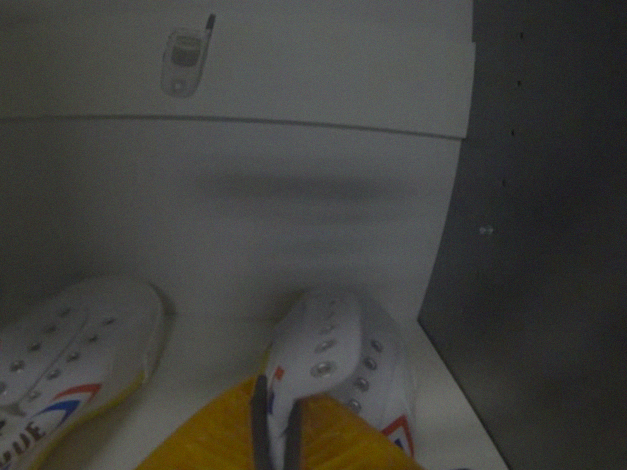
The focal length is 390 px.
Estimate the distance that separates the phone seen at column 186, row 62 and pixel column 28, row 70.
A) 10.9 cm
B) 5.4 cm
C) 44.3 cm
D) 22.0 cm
A)
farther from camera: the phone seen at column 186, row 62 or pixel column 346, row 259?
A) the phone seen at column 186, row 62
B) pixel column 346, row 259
B)
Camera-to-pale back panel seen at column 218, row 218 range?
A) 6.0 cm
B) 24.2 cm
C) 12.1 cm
B)
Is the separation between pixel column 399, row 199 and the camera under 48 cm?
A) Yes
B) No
A)
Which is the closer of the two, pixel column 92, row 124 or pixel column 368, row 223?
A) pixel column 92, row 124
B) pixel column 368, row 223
A)
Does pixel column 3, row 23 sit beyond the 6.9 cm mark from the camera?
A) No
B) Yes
B)
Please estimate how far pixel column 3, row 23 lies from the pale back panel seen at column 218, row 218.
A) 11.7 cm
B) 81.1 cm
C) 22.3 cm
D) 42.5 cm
C)
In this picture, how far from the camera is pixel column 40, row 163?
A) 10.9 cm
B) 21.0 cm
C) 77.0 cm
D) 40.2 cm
B)
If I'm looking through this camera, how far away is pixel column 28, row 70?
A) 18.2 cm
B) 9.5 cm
A)
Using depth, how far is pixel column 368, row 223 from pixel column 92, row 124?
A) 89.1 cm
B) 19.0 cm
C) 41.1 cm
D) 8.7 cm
B)
